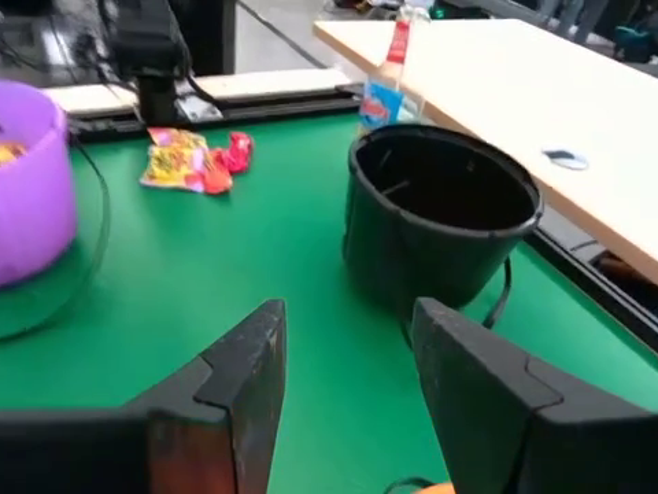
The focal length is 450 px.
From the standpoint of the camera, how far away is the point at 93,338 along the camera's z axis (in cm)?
37.5

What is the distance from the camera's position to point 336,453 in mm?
337

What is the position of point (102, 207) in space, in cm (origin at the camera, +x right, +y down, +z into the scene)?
(-26.1, -4.5, 49.9)

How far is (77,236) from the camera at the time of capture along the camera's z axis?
1.504 feet

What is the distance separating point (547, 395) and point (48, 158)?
400 mm

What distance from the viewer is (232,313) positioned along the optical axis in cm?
41.8

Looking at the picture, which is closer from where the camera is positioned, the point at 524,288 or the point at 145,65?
the point at 524,288

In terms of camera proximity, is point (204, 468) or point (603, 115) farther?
point (603, 115)

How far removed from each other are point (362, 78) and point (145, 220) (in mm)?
551

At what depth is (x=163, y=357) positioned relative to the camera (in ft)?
1.223

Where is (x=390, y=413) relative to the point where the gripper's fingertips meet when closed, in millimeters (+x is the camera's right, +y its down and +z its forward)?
(44, 119, 259)

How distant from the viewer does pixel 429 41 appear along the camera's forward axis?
1.077 m

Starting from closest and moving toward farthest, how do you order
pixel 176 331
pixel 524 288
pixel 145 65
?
pixel 176 331 < pixel 524 288 < pixel 145 65

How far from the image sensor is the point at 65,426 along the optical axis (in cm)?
3.4

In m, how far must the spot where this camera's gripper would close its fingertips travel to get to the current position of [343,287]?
0.356

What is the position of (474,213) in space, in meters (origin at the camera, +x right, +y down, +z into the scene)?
(0.156, -0.036, 0.485)

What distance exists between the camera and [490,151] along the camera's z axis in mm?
460

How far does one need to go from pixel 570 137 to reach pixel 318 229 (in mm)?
515

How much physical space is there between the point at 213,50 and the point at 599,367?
2496 mm

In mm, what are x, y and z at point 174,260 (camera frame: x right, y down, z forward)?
(-161, 14, 457)

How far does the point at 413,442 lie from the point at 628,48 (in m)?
3.443

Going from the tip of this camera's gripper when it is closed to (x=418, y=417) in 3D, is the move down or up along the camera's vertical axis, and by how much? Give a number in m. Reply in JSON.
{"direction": "down", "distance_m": 0.123}

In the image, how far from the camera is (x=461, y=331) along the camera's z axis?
0.085 meters

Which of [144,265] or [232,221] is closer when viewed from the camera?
[144,265]

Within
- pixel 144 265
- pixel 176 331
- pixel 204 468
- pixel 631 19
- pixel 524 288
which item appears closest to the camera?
pixel 204 468

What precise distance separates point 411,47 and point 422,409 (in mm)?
411

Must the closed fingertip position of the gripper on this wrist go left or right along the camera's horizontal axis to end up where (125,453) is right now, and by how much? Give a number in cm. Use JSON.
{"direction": "left", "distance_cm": 2.2}
